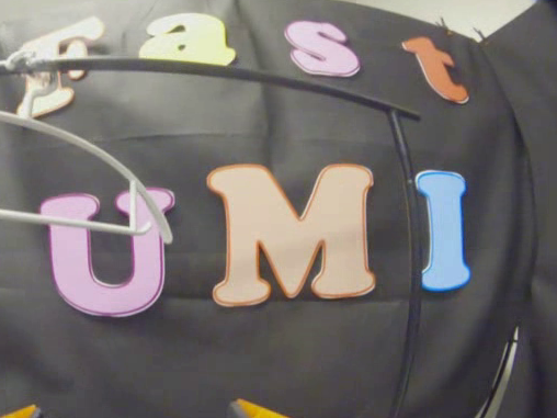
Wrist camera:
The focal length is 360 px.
How far are pixel 139,142 and the rail located at 194,69 from each other in millimetres? Leave out the unit. Answer: 407
What's the depth to the rail located at 194,69 in millimetres? Leave out the unit. Answer: 341
Need depth of pixel 410,362 from the camera. (in millimetres) Leave out the unit. Answer: 427
How far does the camera sit from pixel 364,233 in millimetres? Leave out the unit. Answer: 735
Estimate the distance from the camera to pixel 287,304. (in millimetres) Leave out the unit. Answer: 670
distance camera pixel 139,142
(in millimetres) Leave out the unit. Answer: 691
is pixel 318,193 closer than 510 millimeters to the camera Answer: No.
